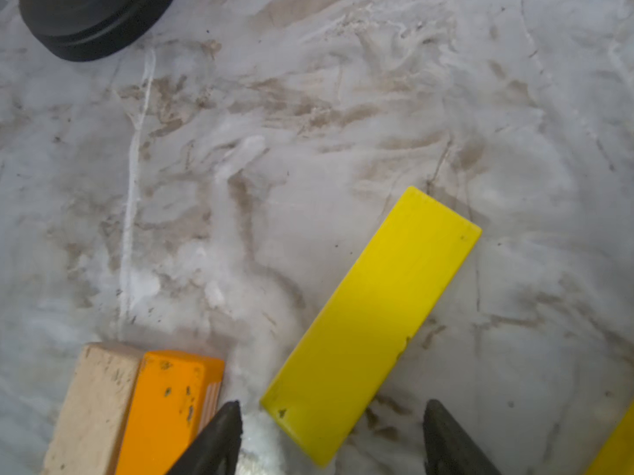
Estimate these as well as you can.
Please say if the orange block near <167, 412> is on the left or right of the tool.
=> left
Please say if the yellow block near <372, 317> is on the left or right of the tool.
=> right
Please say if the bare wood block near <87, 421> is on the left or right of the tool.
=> left
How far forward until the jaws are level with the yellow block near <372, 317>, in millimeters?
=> 17
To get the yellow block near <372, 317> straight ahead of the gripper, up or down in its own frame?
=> up
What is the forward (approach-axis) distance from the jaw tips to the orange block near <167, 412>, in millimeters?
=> 7
